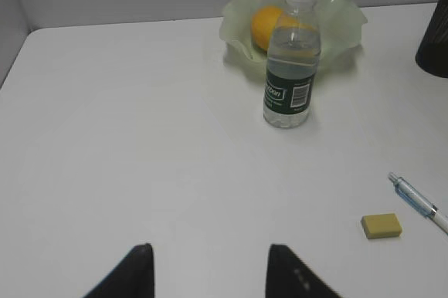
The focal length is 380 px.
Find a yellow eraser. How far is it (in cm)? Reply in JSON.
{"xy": [378, 225], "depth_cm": 37.9}
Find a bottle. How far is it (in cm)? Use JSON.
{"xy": [294, 50], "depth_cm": 41.4}
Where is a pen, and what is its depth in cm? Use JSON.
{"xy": [404, 189], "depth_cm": 40.9}
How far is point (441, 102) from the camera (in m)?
0.505
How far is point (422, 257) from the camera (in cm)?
36.6
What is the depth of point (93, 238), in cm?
39.9
